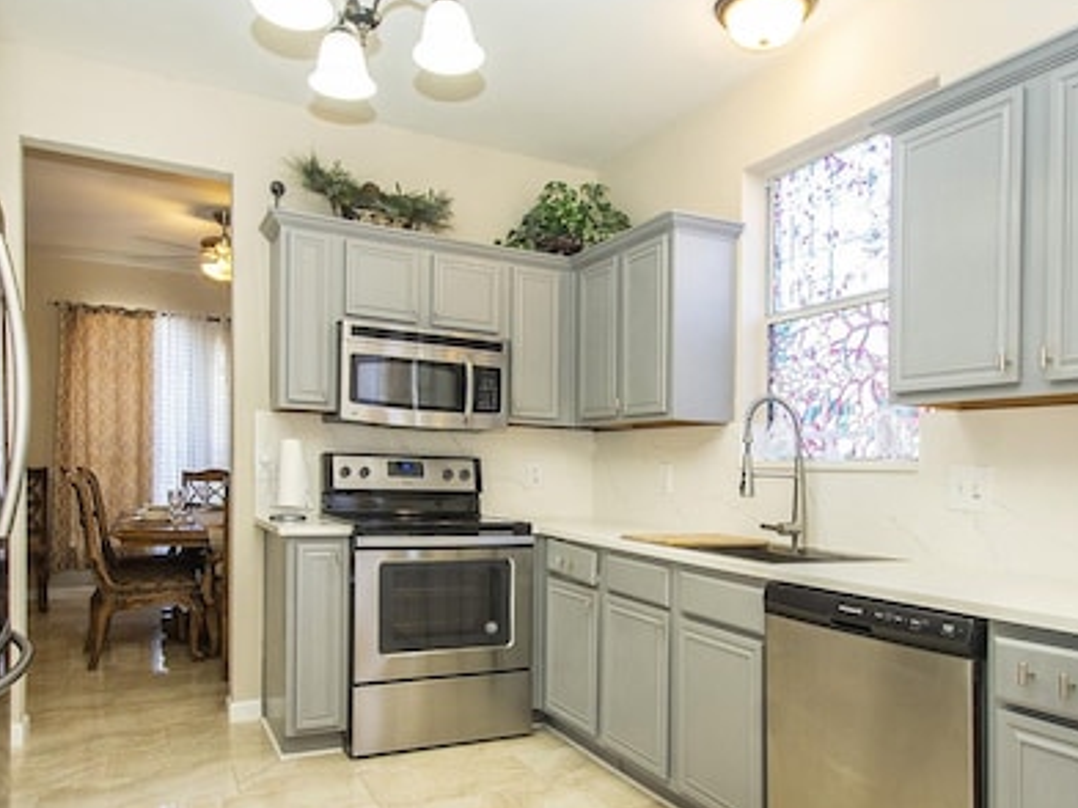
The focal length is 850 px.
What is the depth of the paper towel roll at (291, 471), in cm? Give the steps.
Endpoints: (295, 438), (291, 512)
Real size ≈ 32.8 cm
Size in pixels = sqrt((295 - 291)^2 + (512 - 438)^2) = 74 px
Depth = focal length * real size / size in pixels = 850 * 32.8 / 74 = 376.8 cm
